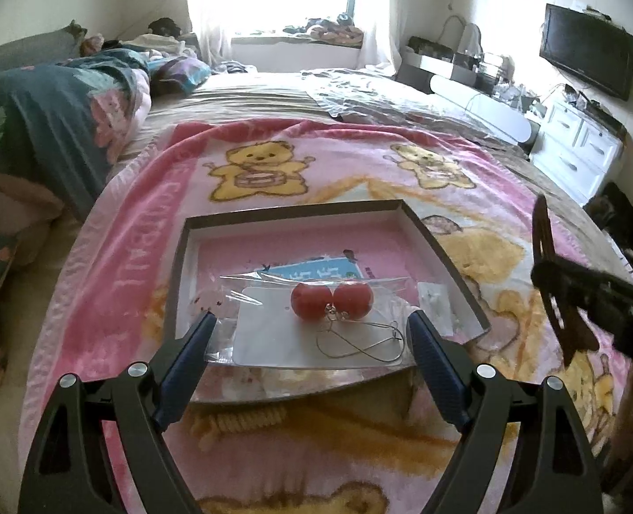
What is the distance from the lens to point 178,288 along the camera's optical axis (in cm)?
25.5

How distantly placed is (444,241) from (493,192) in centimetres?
27.4

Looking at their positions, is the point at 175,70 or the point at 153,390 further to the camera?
the point at 175,70

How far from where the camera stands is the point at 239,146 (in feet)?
1.762

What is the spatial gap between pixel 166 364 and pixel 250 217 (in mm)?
281

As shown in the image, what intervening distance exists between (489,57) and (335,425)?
2670 millimetres

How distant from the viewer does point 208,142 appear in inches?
20.49

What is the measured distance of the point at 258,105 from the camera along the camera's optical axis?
31.81 inches

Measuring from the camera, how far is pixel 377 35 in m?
2.017

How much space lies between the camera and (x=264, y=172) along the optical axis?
465 millimetres

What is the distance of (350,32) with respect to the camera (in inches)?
80.28

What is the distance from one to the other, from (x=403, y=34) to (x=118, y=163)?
2949 mm

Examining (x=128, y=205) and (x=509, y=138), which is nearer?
(x=128, y=205)

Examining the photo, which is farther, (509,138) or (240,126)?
(509,138)

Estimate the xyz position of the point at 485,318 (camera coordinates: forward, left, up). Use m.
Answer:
(0.239, -0.175, -0.065)

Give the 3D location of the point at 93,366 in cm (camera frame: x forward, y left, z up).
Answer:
(19.7, 23.1, -11.9)

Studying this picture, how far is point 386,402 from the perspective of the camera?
214 mm
